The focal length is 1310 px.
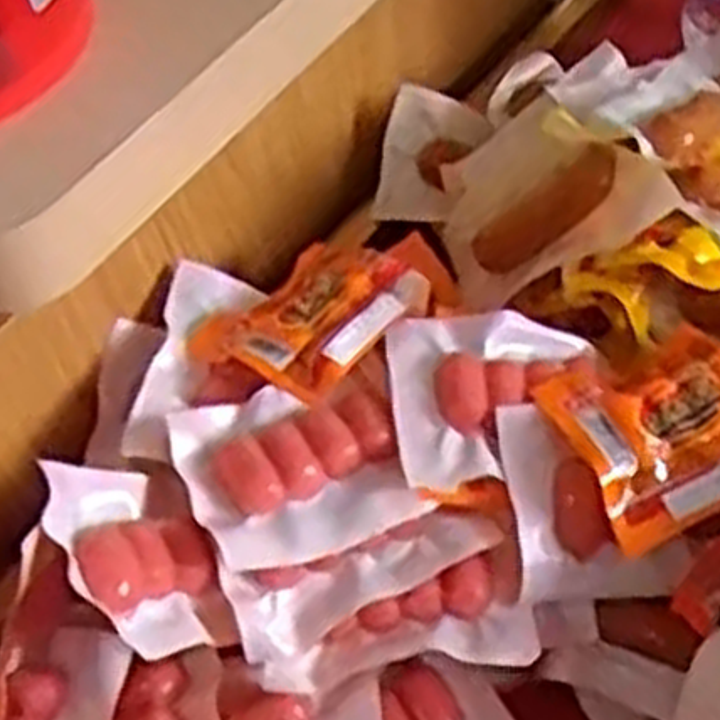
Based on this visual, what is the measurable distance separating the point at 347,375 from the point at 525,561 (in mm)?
93

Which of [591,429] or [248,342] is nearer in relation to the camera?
[591,429]

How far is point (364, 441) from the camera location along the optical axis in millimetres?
459

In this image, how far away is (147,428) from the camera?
0.480 m

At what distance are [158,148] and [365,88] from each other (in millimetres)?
149

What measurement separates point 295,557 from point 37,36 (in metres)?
0.203

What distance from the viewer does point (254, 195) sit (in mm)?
561

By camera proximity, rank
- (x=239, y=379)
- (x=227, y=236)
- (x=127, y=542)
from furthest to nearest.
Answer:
(x=227, y=236), (x=239, y=379), (x=127, y=542)

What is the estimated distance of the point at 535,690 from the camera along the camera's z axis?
464 mm

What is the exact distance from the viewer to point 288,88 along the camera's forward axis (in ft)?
1.765

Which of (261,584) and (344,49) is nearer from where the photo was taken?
(261,584)

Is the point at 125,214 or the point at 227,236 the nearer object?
the point at 125,214

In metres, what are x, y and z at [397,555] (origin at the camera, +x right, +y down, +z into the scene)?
(0.013, 0.067, 0.453)

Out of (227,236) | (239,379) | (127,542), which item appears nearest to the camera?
(127,542)

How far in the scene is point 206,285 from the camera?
0.518 metres

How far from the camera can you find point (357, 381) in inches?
18.75

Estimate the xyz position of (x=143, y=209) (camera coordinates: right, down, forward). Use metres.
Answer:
(-0.077, -0.054, 0.482)

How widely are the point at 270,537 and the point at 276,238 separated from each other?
0.186 metres

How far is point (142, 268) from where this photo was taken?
51.3cm

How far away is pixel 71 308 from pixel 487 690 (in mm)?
201

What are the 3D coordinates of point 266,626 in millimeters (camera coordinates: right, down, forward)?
(-30, 88, 440)

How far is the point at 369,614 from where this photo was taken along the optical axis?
0.447m

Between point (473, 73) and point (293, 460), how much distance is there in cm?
30.6
